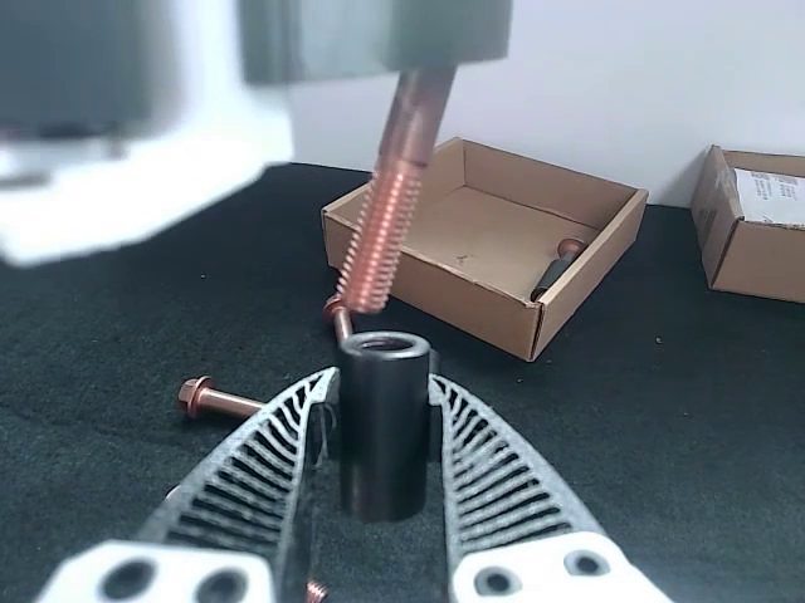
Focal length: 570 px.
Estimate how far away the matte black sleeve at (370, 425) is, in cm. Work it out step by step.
Actual span ≈ 2.0 cm
Edges: (338, 425), (429, 427)
Span in pixels = sqrt((429 - 338)^2 + (427 - 425)^2) = 91 px
Depth = focal length * actual span / span in pixels = 570 * 2.0 / 91 = 12.5 cm
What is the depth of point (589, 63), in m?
0.401
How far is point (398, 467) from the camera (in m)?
0.123
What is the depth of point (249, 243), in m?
0.407
